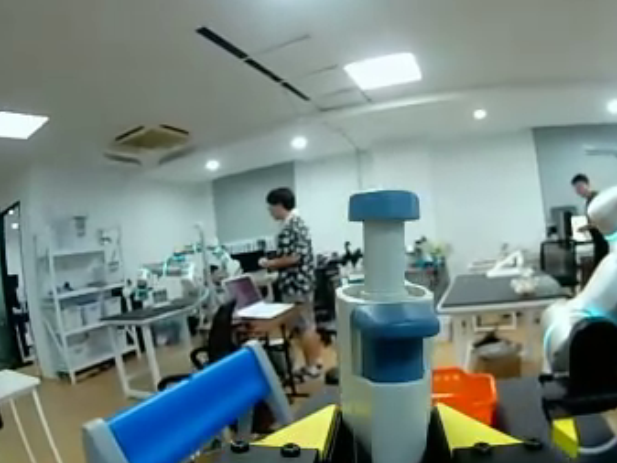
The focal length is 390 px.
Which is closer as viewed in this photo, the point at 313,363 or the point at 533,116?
the point at 313,363

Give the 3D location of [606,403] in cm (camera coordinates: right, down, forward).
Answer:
(31.3, 18.4, 29.5)

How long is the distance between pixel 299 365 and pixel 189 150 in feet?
10.094

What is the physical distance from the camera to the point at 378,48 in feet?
9.285

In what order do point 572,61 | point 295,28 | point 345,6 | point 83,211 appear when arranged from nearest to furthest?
point 345,6 → point 295,28 → point 572,61 → point 83,211

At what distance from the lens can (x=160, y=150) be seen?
4.727 meters

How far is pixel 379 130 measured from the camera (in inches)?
191.98

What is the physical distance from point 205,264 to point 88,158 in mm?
2601

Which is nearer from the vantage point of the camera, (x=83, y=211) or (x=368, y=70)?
(x=368, y=70)

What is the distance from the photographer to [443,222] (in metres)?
5.147

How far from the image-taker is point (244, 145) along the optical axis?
15.938ft

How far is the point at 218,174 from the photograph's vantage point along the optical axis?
6264 millimetres

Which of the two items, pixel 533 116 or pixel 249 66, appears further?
pixel 533 116

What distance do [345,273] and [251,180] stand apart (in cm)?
252.2

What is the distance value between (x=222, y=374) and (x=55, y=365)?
478.8 centimetres

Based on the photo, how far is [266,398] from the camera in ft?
1.642

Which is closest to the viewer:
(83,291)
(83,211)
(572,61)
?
(572,61)

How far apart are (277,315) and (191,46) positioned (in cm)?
195.8

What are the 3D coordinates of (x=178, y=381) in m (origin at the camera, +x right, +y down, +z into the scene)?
(-0.632, 0.676, 1.654)

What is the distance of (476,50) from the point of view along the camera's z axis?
2814 millimetres

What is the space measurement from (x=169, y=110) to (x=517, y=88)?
3.523 metres

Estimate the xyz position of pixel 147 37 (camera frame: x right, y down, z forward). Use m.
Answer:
(-1.134, -1.298, 2.228)

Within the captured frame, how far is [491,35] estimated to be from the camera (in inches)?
100.44
